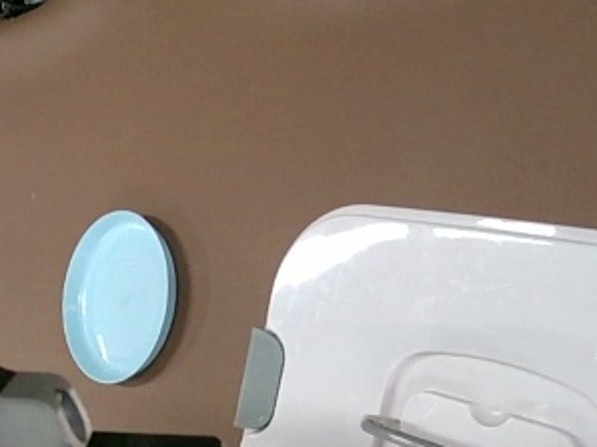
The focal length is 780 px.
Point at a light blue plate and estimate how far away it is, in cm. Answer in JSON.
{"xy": [123, 283], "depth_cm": 80.6}
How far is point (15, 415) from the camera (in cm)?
14.9
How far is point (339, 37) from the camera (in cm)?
66.0
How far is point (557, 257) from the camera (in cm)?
36.7
